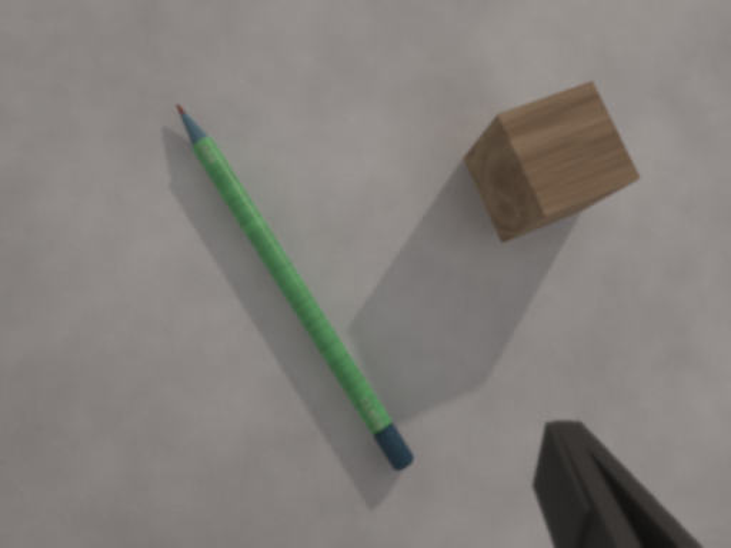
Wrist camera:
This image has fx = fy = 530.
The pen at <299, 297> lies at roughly 17.0 centimeters from the camera.
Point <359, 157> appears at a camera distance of 18.9 centimeters.
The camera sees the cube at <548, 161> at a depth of 16.0 centimeters.
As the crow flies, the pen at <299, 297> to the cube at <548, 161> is 8.7 centimeters.
